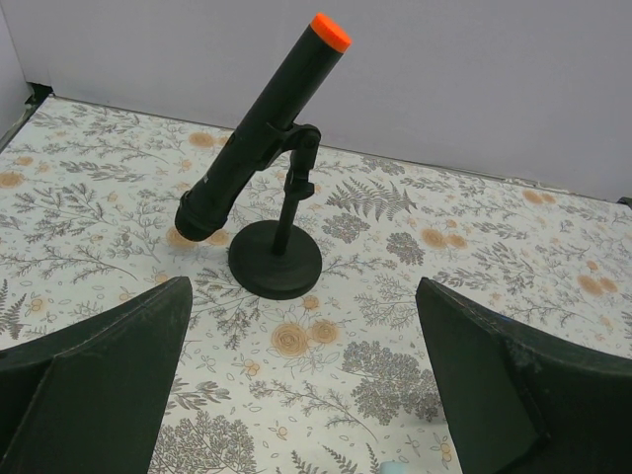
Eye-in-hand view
farther one between point (399, 230) and point (184, 282): point (399, 230)
farther one between point (369, 76) and point (246, 339): point (369, 76)
farther one between point (34, 327) and point (542, 103): point (542, 103)
point-to-point distance point (184, 282)–point (34, 327): 31 centimeters
depth at point (347, 398): 39 centimeters
